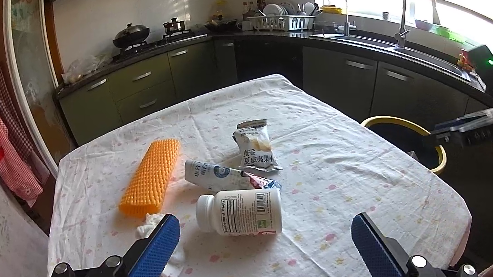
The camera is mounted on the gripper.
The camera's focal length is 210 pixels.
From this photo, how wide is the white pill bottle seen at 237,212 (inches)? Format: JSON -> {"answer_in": 1.7}
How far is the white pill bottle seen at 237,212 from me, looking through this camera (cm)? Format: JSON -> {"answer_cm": 18.9}
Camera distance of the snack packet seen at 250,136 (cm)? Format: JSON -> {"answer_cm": 30.4}
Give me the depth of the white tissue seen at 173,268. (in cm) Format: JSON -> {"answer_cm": 17.6}
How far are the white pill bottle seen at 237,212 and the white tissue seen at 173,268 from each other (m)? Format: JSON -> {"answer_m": 0.088}
